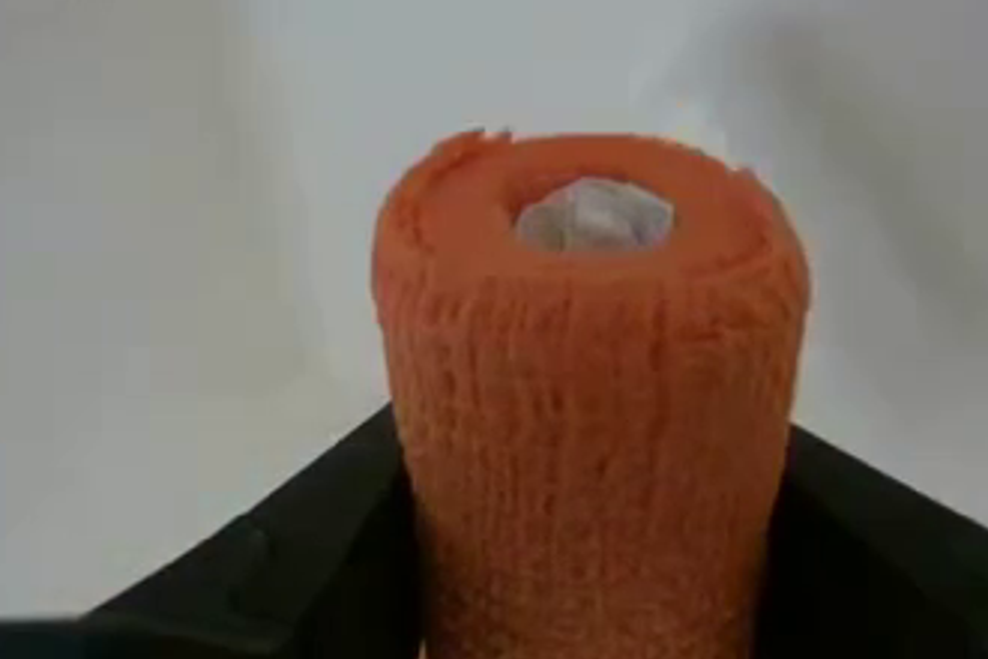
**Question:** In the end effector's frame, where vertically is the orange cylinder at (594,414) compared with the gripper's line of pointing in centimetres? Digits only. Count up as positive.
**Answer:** +2.0

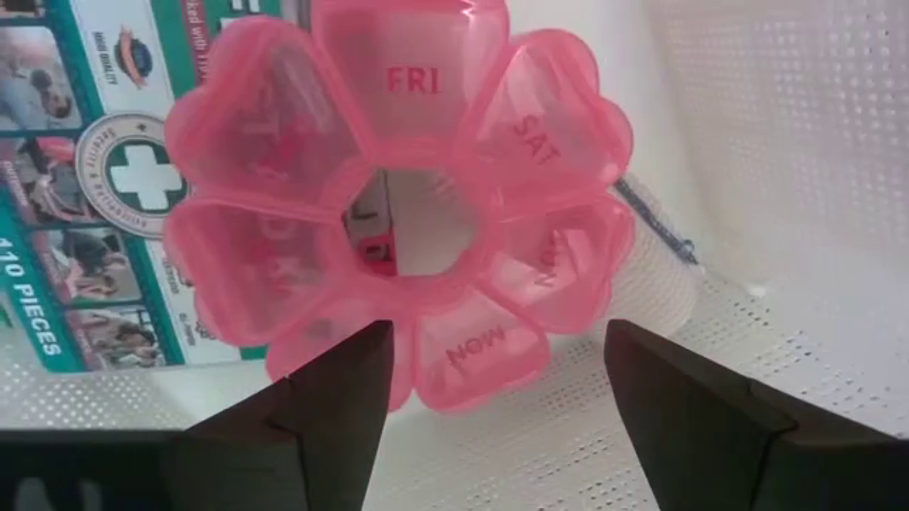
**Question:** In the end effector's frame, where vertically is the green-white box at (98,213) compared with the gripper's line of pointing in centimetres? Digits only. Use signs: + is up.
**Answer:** +2.1

